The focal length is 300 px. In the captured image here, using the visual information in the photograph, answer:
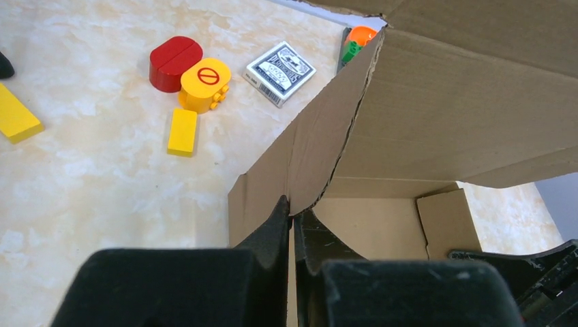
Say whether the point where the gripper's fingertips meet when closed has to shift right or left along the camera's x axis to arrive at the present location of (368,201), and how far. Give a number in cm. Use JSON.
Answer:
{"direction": "right", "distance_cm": 9.4}

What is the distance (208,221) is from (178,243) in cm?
3.4

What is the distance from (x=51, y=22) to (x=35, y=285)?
0.863 ft

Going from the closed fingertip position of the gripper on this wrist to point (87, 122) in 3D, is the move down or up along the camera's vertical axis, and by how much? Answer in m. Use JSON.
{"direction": "up", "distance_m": 0.059}

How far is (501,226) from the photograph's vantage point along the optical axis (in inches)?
19.21

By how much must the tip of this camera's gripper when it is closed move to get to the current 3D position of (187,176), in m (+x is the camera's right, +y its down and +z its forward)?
(-0.108, -0.007, 0.149)

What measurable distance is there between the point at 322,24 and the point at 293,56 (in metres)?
0.144

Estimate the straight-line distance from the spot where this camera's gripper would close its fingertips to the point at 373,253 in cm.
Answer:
23.2

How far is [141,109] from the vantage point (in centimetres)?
30.7

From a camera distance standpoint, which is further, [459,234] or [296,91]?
[296,91]

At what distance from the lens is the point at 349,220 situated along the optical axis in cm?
34.9

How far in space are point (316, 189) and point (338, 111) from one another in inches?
1.21

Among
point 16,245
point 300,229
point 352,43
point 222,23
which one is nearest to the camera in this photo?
point 300,229

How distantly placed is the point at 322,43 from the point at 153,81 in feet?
0.951

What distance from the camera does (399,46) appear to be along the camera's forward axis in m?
0.095

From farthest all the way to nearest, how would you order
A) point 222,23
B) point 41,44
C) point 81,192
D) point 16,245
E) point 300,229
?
1. point 222,23
2. point 41,44
3. point 81,192
4. point 16,245
5. point 300,229

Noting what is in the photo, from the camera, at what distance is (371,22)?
59.3 centimetres

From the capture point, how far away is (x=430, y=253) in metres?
0.365

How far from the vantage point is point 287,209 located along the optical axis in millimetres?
120

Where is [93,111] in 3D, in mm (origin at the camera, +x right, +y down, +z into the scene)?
(-196, -51, 285)

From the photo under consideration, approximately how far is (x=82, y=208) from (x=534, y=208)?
714mm

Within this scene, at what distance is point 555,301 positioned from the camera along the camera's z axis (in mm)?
246

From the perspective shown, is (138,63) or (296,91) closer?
(138,63)

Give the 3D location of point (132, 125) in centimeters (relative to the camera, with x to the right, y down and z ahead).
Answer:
(-16.3, -3.9, 29.6)

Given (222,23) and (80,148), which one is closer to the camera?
(80,148)

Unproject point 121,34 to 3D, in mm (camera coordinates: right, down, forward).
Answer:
(-198, -149, 335)

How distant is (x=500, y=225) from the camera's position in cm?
48.9
